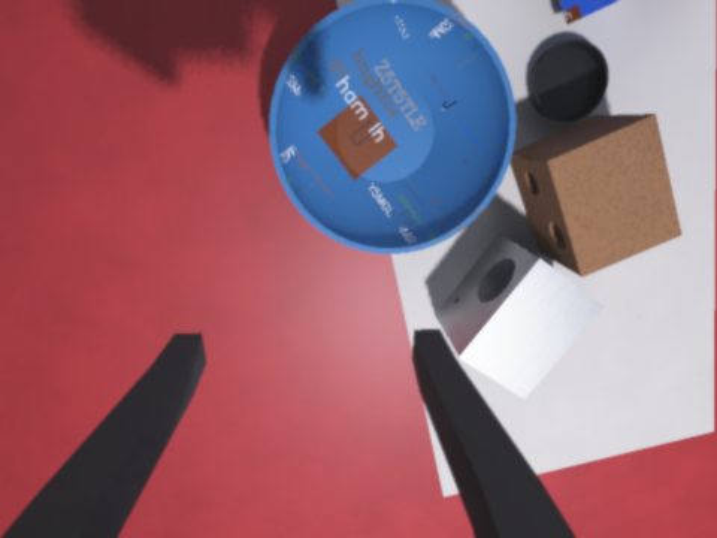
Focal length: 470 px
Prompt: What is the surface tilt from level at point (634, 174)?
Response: 0 degrees

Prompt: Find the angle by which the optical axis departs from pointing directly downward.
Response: 18 degrees

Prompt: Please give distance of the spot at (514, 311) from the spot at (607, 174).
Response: 0.10 m

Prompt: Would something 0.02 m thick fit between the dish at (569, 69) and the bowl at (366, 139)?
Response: Yes

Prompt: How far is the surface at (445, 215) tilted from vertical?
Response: 35 degrees

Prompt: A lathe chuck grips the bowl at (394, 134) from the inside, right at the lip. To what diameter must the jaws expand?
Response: 0.15 m

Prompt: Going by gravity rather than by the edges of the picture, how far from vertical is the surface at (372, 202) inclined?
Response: 51 degrees

